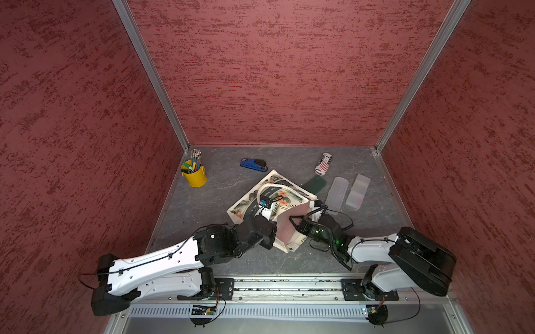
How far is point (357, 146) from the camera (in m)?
1.239
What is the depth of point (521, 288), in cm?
54.9
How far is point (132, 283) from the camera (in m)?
0.416
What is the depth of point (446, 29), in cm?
76.0
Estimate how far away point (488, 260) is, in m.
0.635
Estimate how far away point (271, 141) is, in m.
1.247
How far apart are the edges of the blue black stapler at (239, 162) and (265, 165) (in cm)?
14.5
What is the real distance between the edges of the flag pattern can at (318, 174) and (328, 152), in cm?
15.8
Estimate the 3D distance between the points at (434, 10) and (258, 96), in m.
0.748
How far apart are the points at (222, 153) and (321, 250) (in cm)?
76.3
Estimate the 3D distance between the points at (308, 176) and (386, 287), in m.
0.595
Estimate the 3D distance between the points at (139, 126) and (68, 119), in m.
0.291
